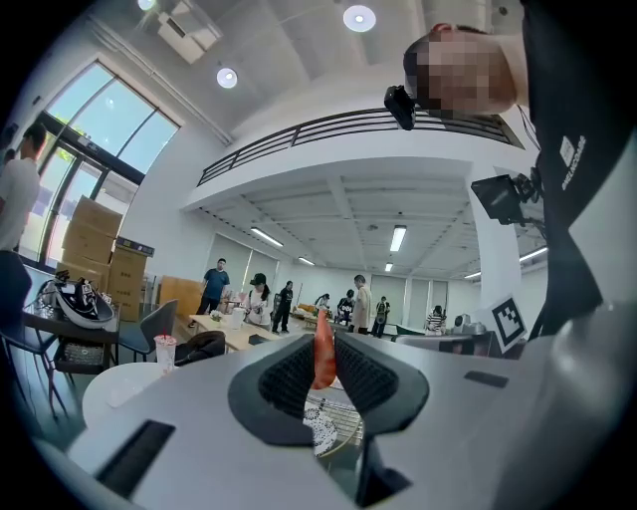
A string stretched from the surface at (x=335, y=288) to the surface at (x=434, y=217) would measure 361.1 cm.
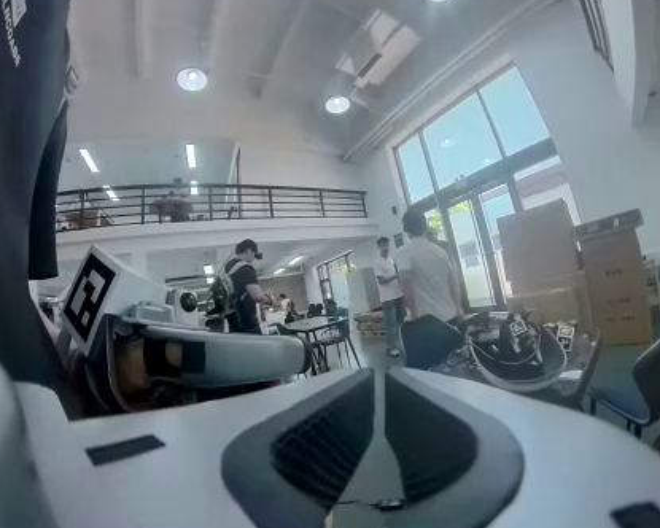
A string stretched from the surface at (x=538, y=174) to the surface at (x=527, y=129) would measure 80.6 cm.
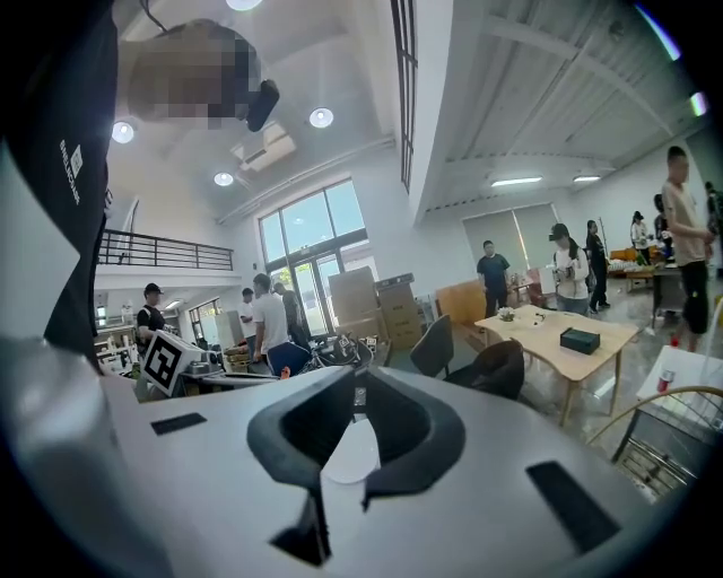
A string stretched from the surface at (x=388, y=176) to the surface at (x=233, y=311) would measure 630.9 cm.
